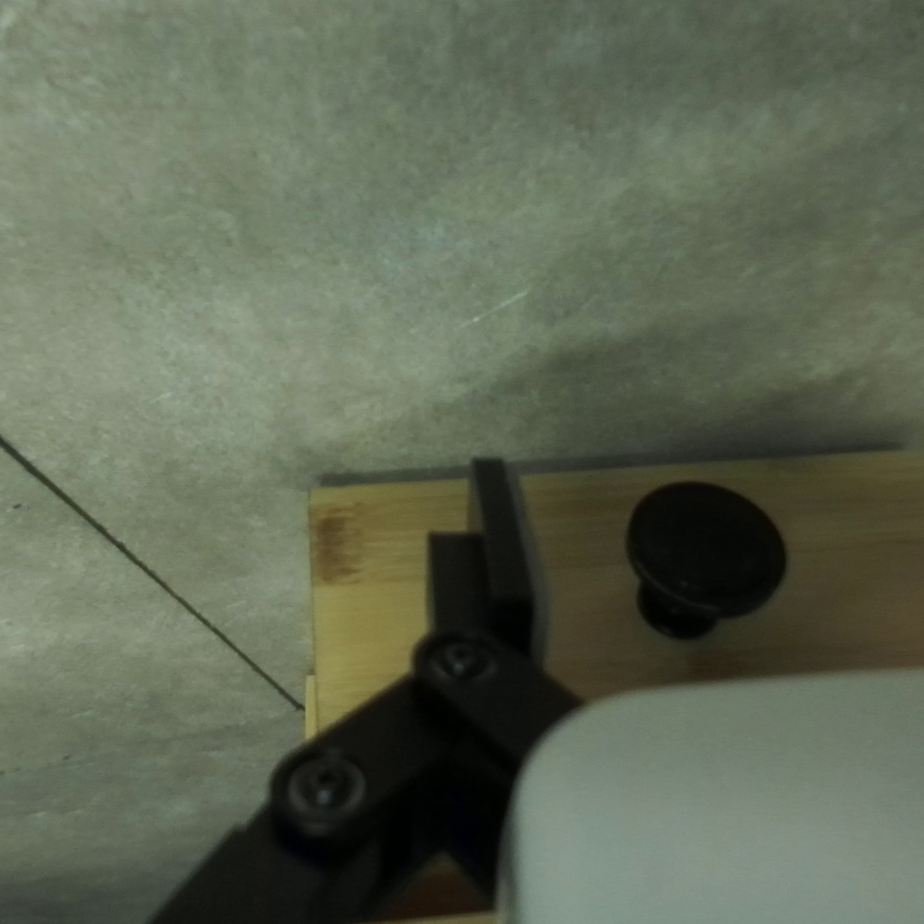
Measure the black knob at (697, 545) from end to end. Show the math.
Physical span ≈ 3.0 cm
Endpoints: (668, 484), (731, 617)
Apparent span = √((731 - 668)² + (617 - 484)²) = 147 px
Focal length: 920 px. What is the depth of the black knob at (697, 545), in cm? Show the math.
Depth = focal length × physical span / apparent span = 920 × 3.0 / 147 = 18.8 cm
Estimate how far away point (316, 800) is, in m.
0.09
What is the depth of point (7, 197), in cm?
15.4
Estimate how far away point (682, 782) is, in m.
0.07
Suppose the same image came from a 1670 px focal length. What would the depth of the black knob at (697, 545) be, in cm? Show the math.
Depth = focal length × physical span / apparent span = 1670 × 3.0 / 147 = 34.1 cm
